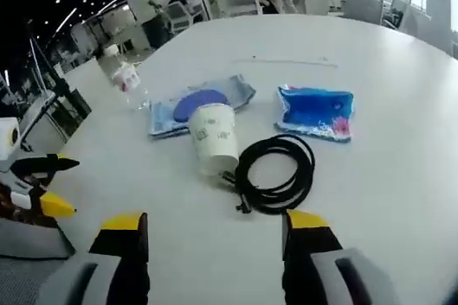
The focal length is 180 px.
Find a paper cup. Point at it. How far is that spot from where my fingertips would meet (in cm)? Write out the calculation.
Where the fingertips would meet: at (228, 211), depth: about 12.8 cm
Paper cup: at (211, 123), depth: about 23.8 cm
Ahead = object depth - fingertip depth = 23.8 - 12.8 = 11.0 cm
Right of the fingertips: about -1.3 cm
Down from the fingertips: about -7.4 cm
Straight-line distance = sqrt(ahead^2 + right^2 + down^2) = sqrt(11.0^2 + (-1.3)^2 + (-7.4)^2) = 13.3 cm
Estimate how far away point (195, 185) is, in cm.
25.0
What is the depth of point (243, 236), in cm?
18.5
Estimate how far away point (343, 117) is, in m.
0.23
